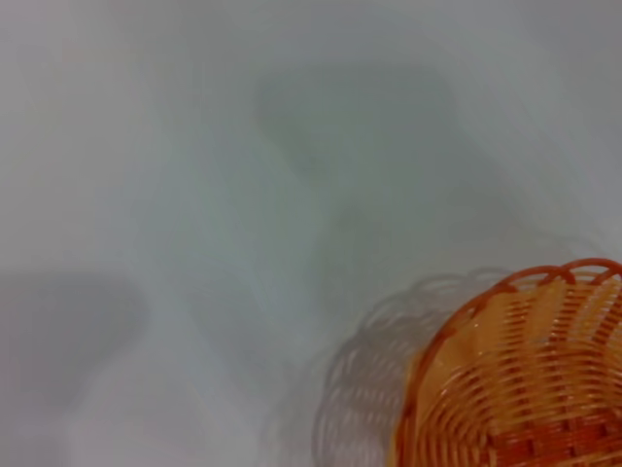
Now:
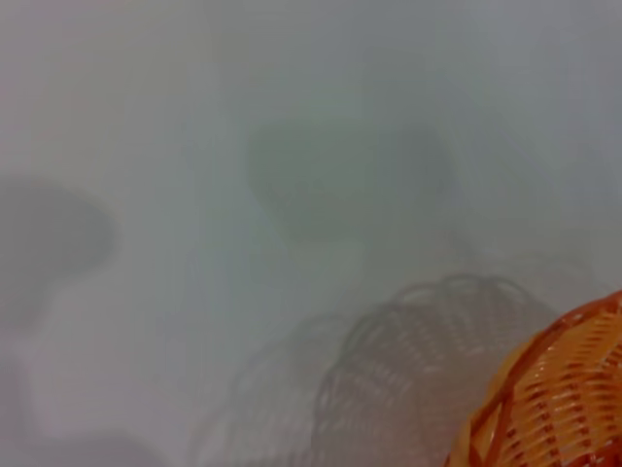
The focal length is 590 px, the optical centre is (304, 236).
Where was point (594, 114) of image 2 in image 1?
out of view
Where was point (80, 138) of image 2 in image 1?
out of view
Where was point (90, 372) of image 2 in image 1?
[284, 89]
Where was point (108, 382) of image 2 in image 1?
[296, 94]
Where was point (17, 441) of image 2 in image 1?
[261, 131]
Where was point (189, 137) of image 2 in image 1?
out of view
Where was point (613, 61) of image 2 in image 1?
out of view
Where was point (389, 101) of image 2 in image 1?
out of view
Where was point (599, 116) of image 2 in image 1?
out of view
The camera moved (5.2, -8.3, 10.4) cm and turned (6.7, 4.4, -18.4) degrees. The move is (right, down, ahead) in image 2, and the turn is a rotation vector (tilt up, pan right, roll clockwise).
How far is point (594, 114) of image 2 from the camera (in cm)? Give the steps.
In image 1: out of view, so can't triangulate
Depth ~ 39.0 cm
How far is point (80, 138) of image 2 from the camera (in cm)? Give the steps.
In image 1: out of view, so can't triangulate
Depth ~ 20.6 cm
